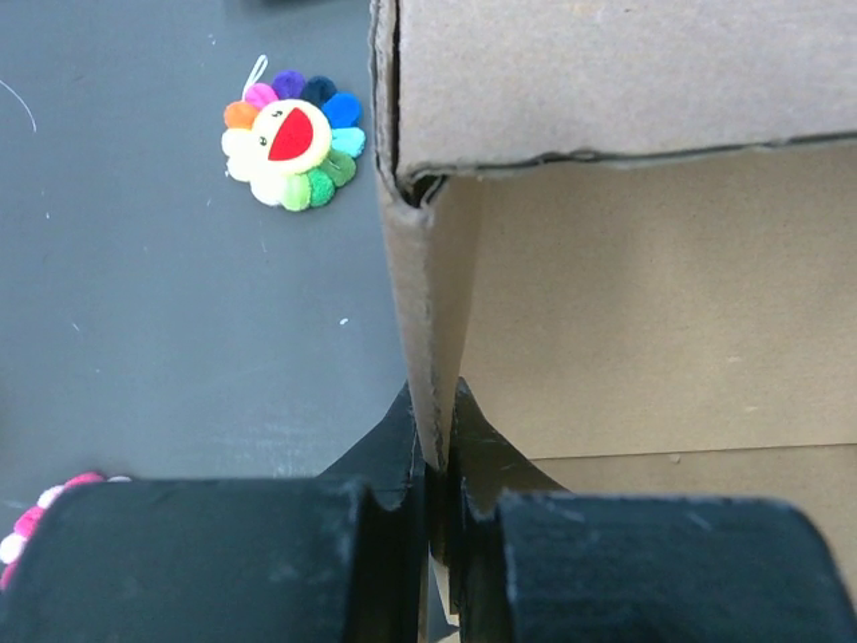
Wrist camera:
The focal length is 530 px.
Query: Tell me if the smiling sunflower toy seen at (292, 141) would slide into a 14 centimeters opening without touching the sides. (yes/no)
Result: yes
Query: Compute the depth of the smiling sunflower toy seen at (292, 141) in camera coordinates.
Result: 256 millimeters
